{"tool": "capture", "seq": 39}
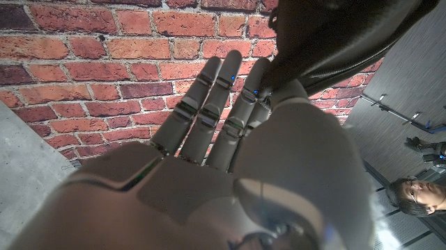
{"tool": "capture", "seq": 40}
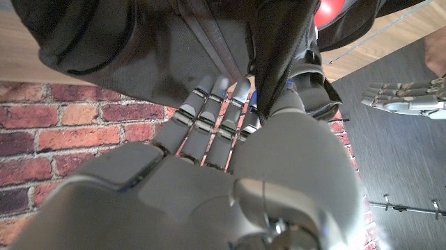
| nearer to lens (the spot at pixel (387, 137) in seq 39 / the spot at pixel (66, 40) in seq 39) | the spot at pixel (66, 40) in seq 39 |
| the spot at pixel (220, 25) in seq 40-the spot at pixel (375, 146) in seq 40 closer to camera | the spot at pixel (220, 25) in seq 40 |
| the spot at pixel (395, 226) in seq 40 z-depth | 148.8cm |
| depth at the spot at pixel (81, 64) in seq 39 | 50.0cm |
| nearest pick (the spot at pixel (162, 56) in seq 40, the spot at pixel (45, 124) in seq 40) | the spot at pixel (162, 56) in seq 40 |
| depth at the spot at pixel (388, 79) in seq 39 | 150.4cm |
